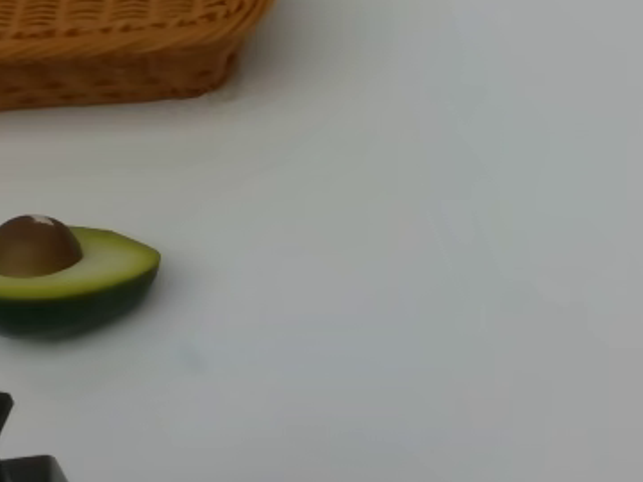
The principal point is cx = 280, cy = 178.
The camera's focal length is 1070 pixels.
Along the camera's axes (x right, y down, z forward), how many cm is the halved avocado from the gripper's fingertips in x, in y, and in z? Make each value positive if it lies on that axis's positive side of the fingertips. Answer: -9.6, 1.1, 31.0
